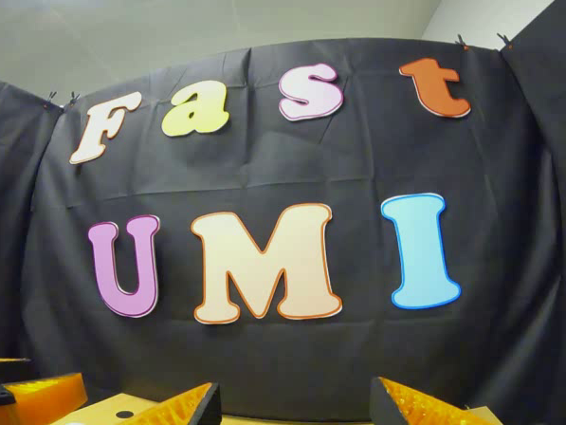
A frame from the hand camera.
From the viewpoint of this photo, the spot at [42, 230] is 867mm away.
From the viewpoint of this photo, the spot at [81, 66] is 2002mm away.
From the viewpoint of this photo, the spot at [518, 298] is 579mm away.
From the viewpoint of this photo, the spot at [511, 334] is 559mm away.
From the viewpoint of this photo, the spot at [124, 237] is 786mm away.
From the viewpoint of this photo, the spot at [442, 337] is 582mm away.
